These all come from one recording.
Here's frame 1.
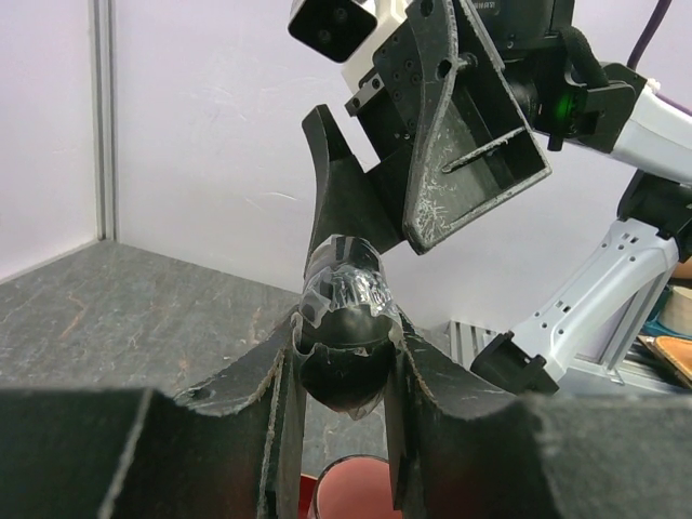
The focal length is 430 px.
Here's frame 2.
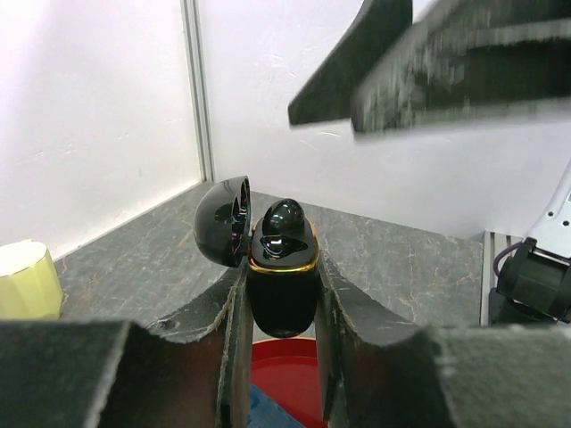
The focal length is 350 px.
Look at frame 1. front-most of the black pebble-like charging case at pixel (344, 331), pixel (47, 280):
the black pebble-like charging case at pixel (344, 331)
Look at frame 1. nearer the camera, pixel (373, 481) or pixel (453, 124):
pixel (453, 124)
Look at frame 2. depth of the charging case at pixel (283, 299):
0.110 metres
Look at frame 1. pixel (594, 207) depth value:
0.704 metres
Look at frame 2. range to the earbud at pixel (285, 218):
0.125 metres
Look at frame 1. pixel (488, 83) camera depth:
0.192 metres
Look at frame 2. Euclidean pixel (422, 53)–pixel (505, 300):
0.459 metres
